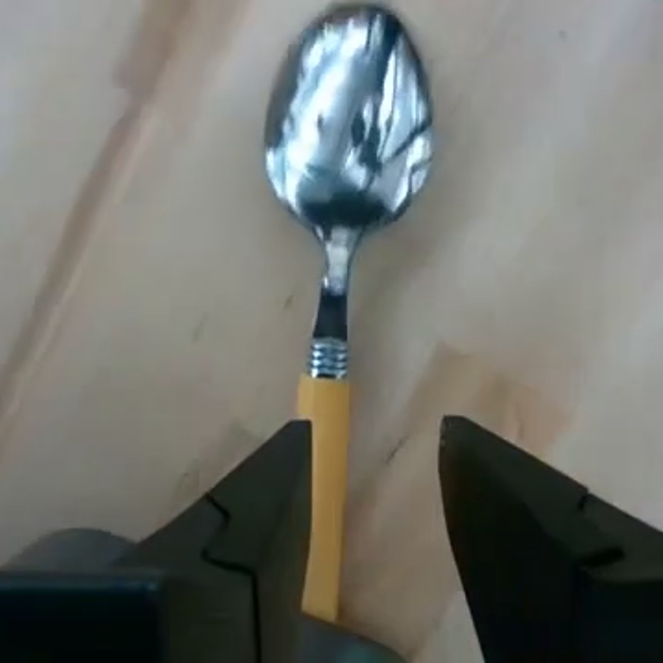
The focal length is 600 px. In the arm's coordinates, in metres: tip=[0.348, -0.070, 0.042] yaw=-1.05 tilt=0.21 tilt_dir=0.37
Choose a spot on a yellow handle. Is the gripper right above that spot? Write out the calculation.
Yellow handle: pixel (325, 460)
Going straight down, the gripper lands at: (356, 385)
Offset right in the picture ≈ -0.008 m
Offset up in the picture ≈ -0.018 m
Picture right, in the arm's axes = (cos(yaw), sin(yaw)) = (cos(-1.05), sin(-1.05)) = (0.498, -0.867)
Picture up, in the arm's axes = (-sin(yaw), cos(yaw)) = (0.867, 0.498)
Move = offset right * picture right + offset up * picture up = -0.008 * (0.498, -0.867) + (-0.018) * (0.867, 0.498) = (-0.020, -0.002) m
Goal = tip + move = (0.348, -0.070) + (-0.020, -0.002) = (0.328, -0.072) m
Distance to move = sqrt((-0.020)^2 + (-0.002)^2) = 0.02010 m
Lined up (within 0.02 m)? 0.02010 >= 0.02, so no
